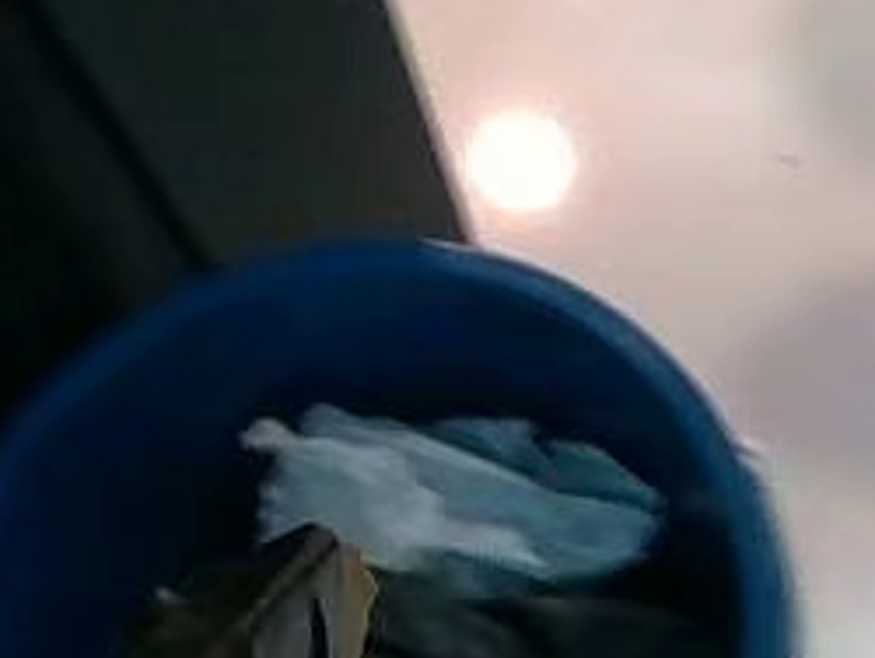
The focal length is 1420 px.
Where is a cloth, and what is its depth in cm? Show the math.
Position in the image: (467, 502)
Endpoints: (263, 490), (658, 519)
Size in pixels = √((658 - 263)² + (519 - 490)²) = 396 px
True size ≈ 15.5 cm
Depth = focal length · true size / size in pixels = 1420 · 15.5 / 396 = 55.6 cm
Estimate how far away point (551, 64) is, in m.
0.887
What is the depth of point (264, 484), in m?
0.581
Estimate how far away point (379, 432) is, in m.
0.565
